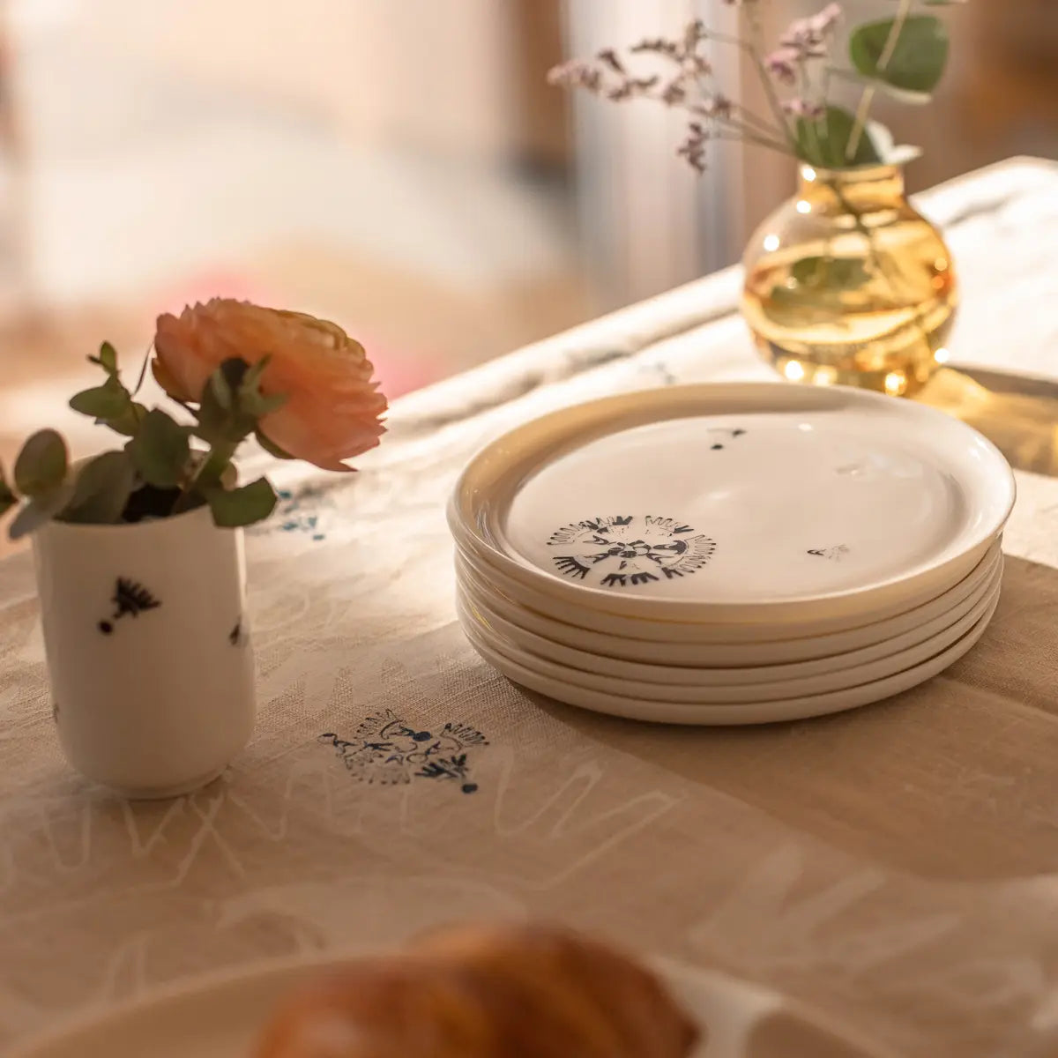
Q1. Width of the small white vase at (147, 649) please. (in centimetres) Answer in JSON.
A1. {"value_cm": 6.2}

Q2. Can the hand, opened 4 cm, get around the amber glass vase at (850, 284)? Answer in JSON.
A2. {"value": false}

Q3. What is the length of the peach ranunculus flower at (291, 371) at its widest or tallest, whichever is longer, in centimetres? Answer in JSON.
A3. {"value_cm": 7.6}

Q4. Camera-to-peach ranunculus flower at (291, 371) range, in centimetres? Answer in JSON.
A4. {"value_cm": 70.3}

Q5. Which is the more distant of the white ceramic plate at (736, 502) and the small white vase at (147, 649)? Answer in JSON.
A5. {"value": "white ceramic plate"}

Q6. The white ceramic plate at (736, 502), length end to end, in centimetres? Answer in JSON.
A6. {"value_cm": 20.5}

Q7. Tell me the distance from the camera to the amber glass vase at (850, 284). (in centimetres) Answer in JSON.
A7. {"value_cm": 97.3}

